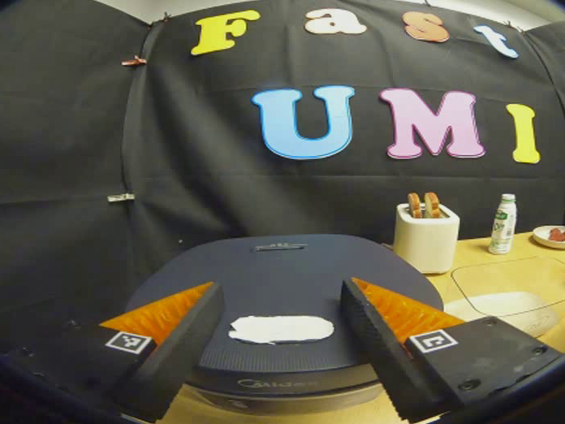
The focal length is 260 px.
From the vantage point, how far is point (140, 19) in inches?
27.38

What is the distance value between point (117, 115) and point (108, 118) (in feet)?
0.144

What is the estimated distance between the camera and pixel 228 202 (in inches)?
32.82

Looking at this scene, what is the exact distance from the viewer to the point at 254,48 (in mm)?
705

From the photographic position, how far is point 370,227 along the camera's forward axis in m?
0.805

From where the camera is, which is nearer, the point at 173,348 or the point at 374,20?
the point at 173,348

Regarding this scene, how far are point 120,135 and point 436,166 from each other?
1117mm

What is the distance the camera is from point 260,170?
0.811 m

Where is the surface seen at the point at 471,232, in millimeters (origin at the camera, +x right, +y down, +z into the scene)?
(651, 99, 722)

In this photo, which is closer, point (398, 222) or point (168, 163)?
point (398, 222)

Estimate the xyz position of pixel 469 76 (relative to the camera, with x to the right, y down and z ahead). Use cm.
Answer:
(69.0, -53.7, 63.1)

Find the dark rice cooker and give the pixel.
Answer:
(282, 270)

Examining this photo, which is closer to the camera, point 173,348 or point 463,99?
point 173,348

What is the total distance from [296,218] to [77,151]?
0.782 m

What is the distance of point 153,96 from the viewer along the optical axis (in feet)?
2.548

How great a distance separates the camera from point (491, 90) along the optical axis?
23.88 inches

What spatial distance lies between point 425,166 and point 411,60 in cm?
42.1

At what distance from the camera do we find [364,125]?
72.3 centimetres
